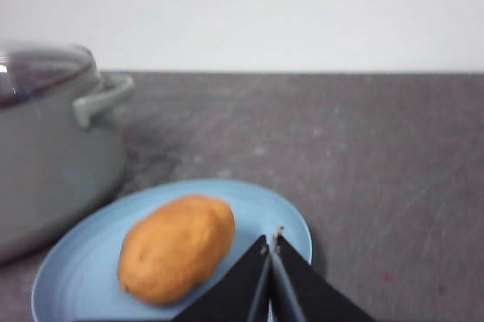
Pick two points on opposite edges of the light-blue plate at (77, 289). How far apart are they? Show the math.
Actual span ≈ 20.3 cm
Edges: (31, 304), (287, 201)
Span in the image = sqrt((287 - 31)^2 + (304 - 201)^2) = 276 px
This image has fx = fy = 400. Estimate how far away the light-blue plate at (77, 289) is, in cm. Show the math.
Depth = focal length * actual span / span in the image = 400 * 20.3 / 276 = 29.4 cm
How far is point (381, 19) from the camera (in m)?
0.699
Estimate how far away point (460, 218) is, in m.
0.348
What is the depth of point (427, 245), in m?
0.321
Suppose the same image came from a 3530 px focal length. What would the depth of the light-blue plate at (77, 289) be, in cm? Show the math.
Depth = focal length * actual span / span in the image = 3530 * 20.3 / 276 = 259.6 cm
